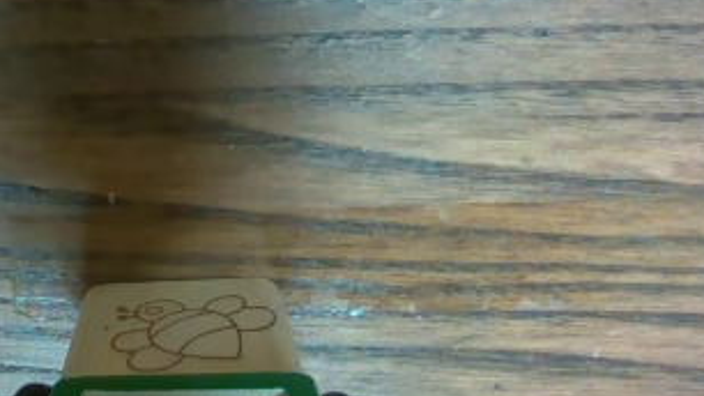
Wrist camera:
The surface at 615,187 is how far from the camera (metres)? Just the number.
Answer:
0.12
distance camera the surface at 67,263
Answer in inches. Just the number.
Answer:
4
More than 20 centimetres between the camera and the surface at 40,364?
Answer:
no
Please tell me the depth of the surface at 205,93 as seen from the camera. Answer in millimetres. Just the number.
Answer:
106
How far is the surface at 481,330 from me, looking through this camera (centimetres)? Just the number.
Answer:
13
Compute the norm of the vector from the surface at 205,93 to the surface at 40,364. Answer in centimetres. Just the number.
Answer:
5
